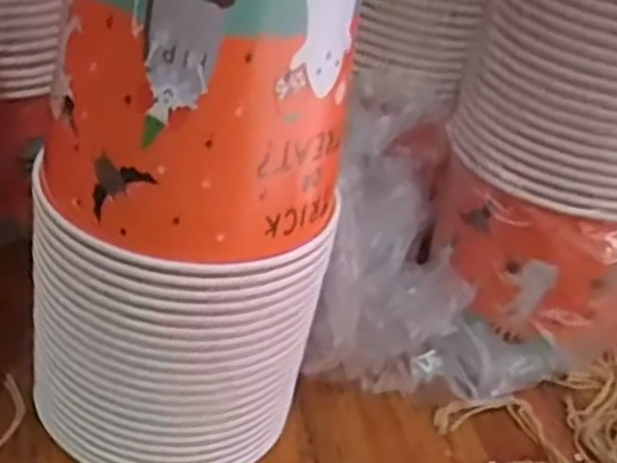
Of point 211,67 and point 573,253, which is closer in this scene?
point 211,67

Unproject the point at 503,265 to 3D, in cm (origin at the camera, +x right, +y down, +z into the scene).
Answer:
(12.9, 2.5, 59.6)

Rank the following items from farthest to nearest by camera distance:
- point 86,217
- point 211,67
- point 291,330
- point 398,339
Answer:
point 398,339, point 291,330, point 86,217, point 211,67

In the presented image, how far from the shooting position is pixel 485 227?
1.958 feet

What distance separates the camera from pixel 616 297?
605 mm

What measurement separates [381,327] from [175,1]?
0.291 m

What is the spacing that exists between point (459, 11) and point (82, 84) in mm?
330

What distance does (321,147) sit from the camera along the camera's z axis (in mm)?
403

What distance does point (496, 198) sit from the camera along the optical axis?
57.7 cm

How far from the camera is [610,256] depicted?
56.3 centimetres

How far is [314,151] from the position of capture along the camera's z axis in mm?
400

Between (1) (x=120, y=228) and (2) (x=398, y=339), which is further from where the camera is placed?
(2) (x=398, y=339)

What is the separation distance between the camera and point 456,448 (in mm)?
546

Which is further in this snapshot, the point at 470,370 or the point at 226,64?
the point at 470,370

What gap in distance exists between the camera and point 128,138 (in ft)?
1.206

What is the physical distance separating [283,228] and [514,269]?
0.244 metres

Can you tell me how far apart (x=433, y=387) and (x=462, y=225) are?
116mm

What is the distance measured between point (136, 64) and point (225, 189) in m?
0.067

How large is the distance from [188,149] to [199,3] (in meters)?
0.061

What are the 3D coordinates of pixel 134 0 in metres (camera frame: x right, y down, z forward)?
(-0.072, -0.093, 0.345)

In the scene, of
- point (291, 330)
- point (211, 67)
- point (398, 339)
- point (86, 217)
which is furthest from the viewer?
point (398, 339)

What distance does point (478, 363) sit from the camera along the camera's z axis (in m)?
0.585

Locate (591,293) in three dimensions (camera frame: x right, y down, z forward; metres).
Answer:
(0.188, 0.045, 0.604)
